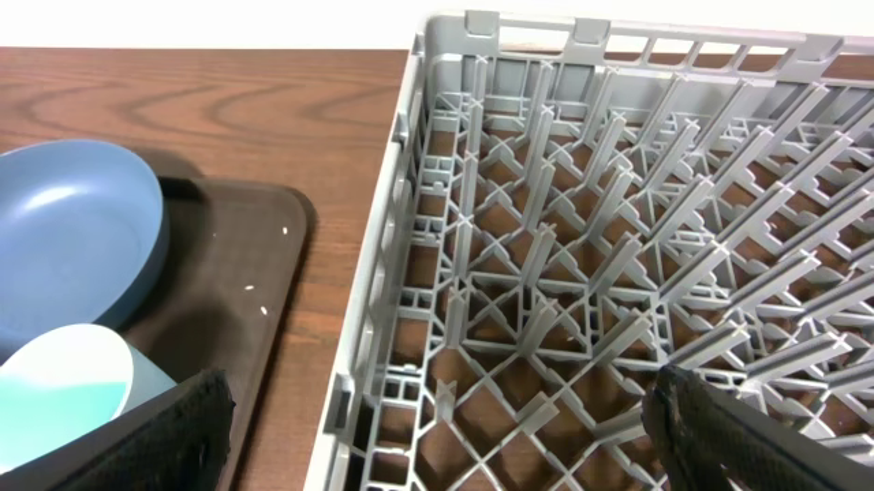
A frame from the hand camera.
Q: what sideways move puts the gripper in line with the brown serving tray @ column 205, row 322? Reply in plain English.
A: I need to move sideways to line up with the brown serving tray, and the move is 178 millimeters to the left.
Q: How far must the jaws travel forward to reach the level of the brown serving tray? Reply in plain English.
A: Counting only the direction the gripper points, the brown serving tray is ahead of the jaw tips by 213 millimeters.
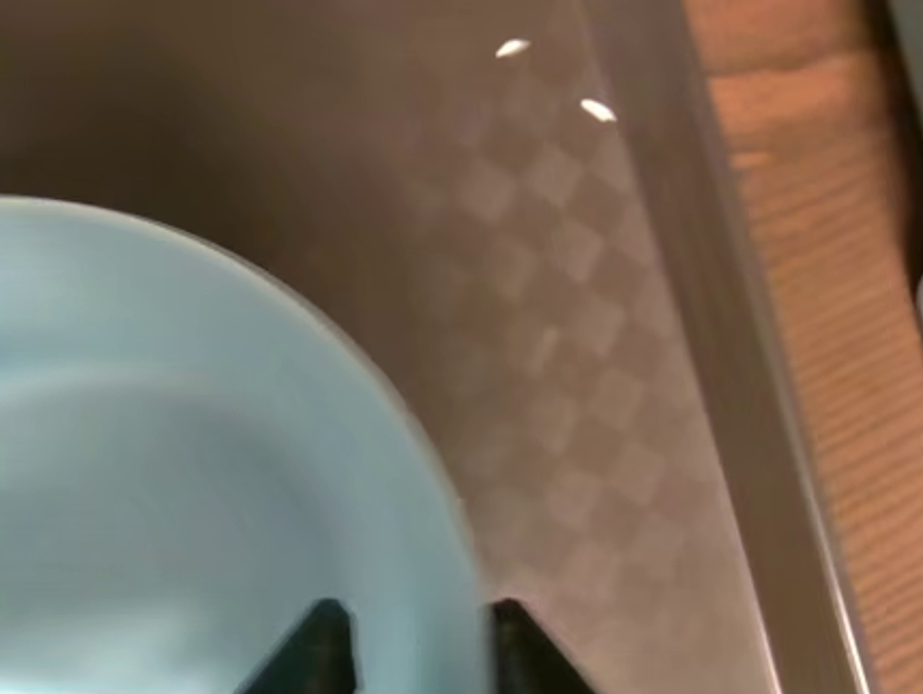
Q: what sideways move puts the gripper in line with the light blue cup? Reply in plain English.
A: I need to move sideways to line up with the light blue cup, and the move is 56 millimeters to the left.
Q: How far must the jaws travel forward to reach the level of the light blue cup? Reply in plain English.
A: Counting only the direction the gripper points, the light blue cup is ahead of the jaw tips by 30 millimeters.
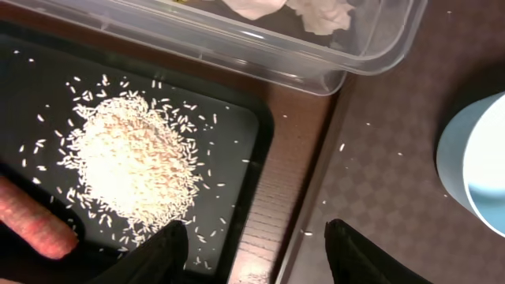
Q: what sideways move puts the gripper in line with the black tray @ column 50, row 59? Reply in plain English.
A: I need to move sideways to line up with the black tray, and the move is 175 millimeters to the left.
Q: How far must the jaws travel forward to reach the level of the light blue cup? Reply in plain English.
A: Counting only the direction the gripper points, the light blue cup is ahead of the jaw tips by 101 millimeters.
